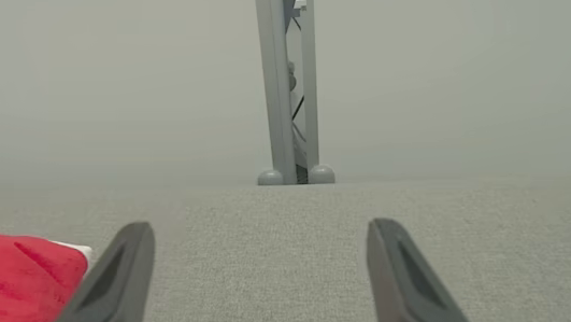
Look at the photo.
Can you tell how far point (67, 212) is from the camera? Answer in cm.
Approximately 47.6 cm.

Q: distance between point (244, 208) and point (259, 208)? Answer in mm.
I'd say 13 mm.

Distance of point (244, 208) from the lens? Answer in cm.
It's 46.3 cm away.

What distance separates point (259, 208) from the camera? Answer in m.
Maybe 0.461 m.

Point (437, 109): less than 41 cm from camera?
No

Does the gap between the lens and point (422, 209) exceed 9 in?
Yes

